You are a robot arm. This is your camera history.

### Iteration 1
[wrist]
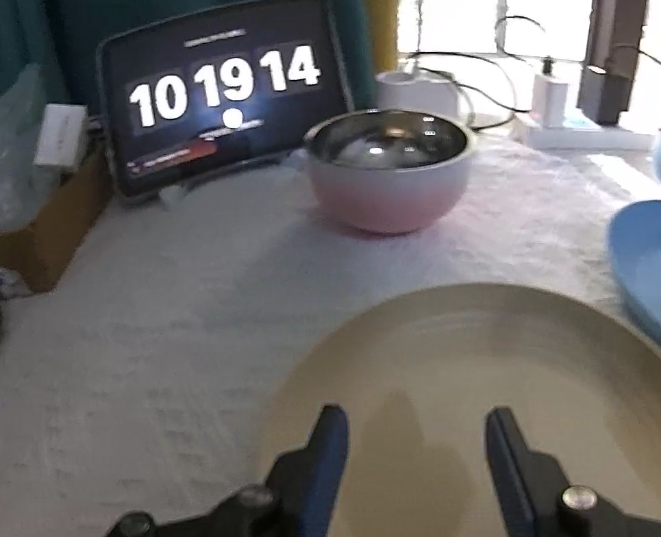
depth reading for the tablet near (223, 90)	0.383 m
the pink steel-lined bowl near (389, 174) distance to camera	0.243 m

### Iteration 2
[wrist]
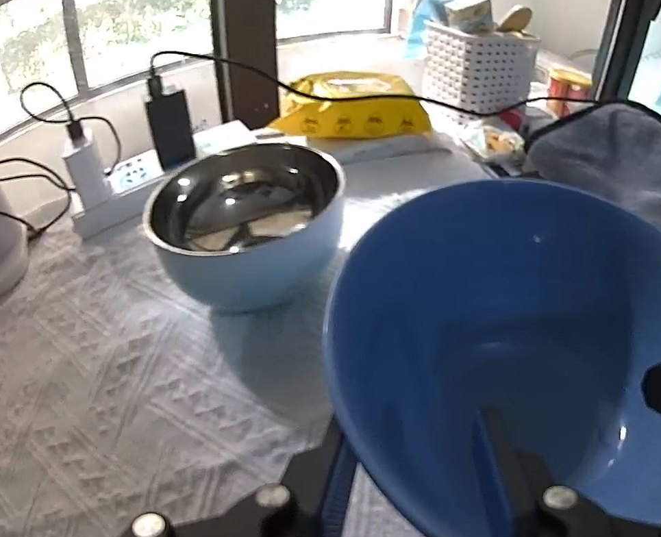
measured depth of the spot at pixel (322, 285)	0.270 m
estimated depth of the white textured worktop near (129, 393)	0.218 m
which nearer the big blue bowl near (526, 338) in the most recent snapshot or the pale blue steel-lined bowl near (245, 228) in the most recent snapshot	the big blue bowl

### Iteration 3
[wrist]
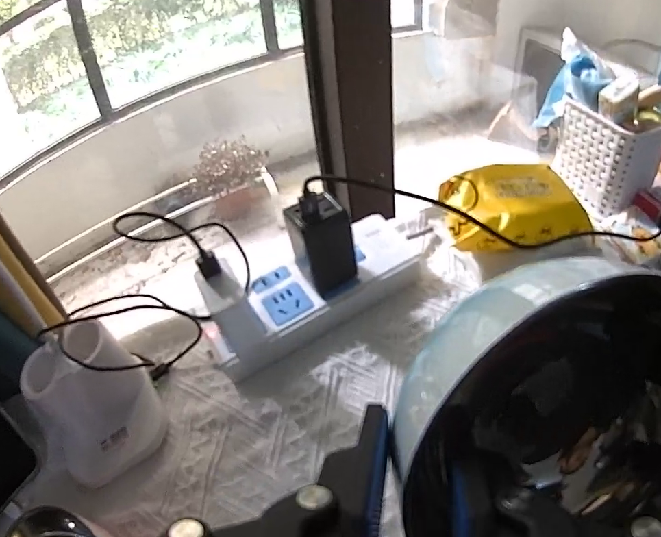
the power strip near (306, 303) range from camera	0.326 m
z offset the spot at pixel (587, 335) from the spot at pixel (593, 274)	0.036 m
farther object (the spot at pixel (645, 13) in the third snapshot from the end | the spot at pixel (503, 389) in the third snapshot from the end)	the spot at pixel (645, 13) in the third snapshot from the end
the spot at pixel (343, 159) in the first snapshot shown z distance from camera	0.301 m
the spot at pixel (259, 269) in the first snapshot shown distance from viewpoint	0.289 m
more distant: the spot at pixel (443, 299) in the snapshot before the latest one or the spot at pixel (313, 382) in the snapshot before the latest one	the spot at pixel (313, 382) in the snapshot before the latest one
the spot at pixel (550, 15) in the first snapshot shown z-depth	1.608 m
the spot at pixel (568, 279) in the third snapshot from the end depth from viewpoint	0.247 m
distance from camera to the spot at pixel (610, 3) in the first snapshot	0.423 m
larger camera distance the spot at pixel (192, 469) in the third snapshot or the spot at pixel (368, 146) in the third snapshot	the spot at pixel (368, 146) in the third snapshot
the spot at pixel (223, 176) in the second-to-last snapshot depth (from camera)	0.271 m
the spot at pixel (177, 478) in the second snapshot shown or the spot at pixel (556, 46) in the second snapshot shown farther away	the spot at pixel (556, 46) in the second snapshot shown
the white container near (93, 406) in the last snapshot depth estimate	0.272 m
